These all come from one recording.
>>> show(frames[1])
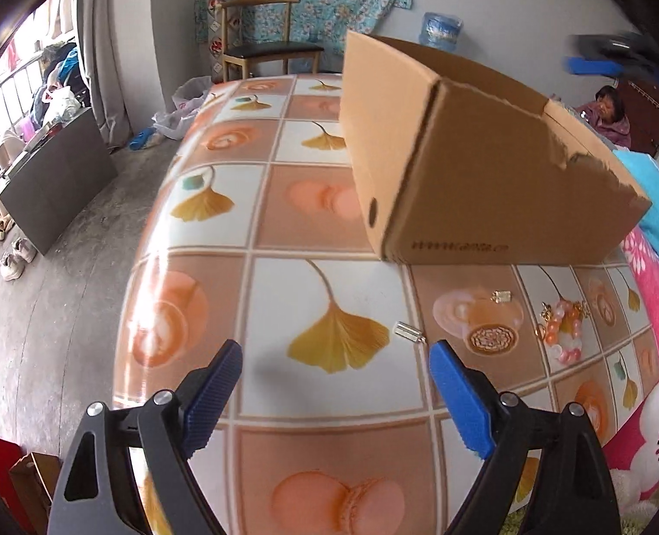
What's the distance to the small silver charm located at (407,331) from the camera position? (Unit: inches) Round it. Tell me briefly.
About 5 in.

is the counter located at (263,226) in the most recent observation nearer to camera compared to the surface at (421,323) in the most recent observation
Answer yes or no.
no

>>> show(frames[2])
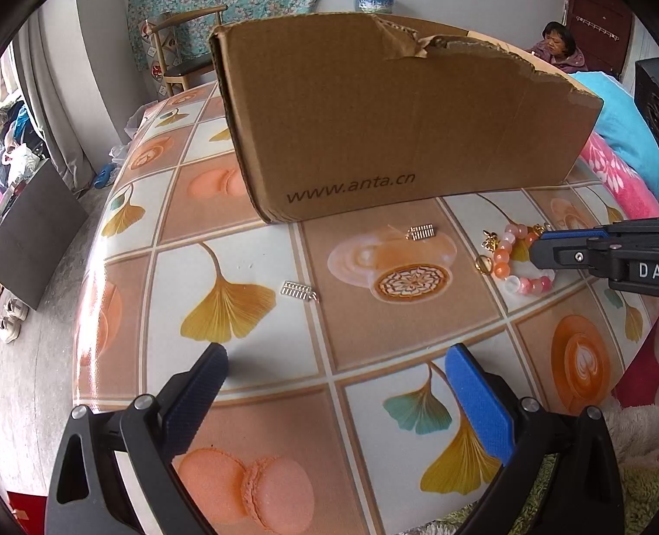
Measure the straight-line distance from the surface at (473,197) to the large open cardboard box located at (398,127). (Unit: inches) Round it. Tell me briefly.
The distance is about 4 in.

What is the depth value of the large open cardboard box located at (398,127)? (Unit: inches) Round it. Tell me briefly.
Looks like 4 in.

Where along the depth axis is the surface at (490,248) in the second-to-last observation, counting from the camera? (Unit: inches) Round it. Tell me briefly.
About 6 in.

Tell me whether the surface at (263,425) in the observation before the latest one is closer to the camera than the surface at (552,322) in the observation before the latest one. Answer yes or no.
yes

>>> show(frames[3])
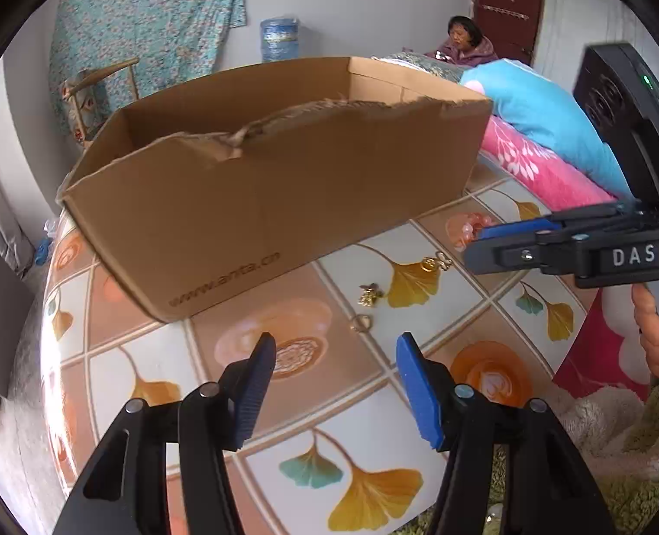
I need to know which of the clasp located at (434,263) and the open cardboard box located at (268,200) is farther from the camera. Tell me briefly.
Probably the clasp.

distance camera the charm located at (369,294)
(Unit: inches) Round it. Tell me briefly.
The camera is 7 in from the charm located at (369,294).

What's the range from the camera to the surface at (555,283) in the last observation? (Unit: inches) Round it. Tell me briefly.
It's about 7 in away.

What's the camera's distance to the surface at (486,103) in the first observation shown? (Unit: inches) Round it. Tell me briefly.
3 in from the camera.

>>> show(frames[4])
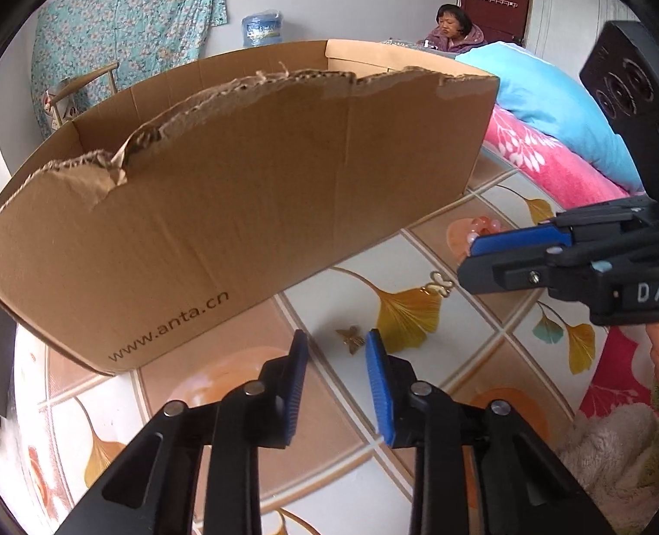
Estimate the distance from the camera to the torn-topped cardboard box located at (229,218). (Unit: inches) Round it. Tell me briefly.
Close to 4 in.

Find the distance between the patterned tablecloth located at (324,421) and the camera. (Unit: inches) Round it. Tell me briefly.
4 in, roughly.

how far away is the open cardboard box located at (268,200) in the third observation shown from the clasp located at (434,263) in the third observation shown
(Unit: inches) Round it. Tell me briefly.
Estimated: 5 in.

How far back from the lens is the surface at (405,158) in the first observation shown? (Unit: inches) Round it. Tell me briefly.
I'd estimate 4 in.

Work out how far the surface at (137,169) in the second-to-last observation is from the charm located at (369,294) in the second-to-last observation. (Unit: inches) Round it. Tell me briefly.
6 in

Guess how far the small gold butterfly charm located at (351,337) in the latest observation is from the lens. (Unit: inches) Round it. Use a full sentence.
The camera is 5 in from the small gold butterfly charm located at (351,337) in the latest observation.

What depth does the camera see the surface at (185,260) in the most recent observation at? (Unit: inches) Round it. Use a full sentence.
The surface at (185,260) in the most recent observation sits about 4 in away.

